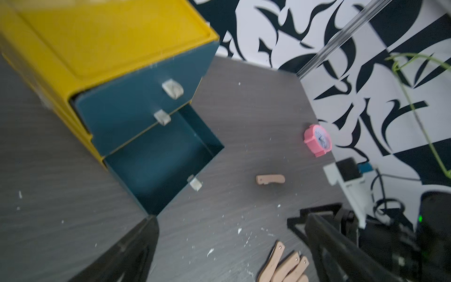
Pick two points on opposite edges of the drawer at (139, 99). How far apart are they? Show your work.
True size ≈ 18.0 cm
Edges: (86, 128), (210, 61)
Size in pixels = sqrt((210 - 86)^2 + (128 - 61)^2) = 141 px
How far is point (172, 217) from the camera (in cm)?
30.7
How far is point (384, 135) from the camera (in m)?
0.575
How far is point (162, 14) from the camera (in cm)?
18.8
